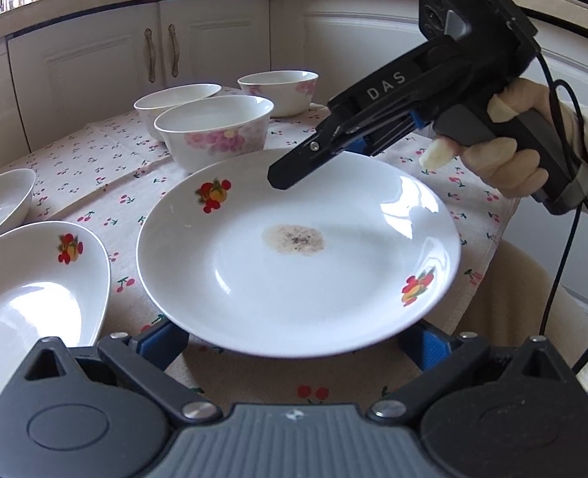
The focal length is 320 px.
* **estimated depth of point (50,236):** 7 in
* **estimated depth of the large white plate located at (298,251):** 8 in
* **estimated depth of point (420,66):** 5 in
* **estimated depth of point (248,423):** 2 in
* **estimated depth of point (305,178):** 9 in
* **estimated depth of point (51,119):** 21 in
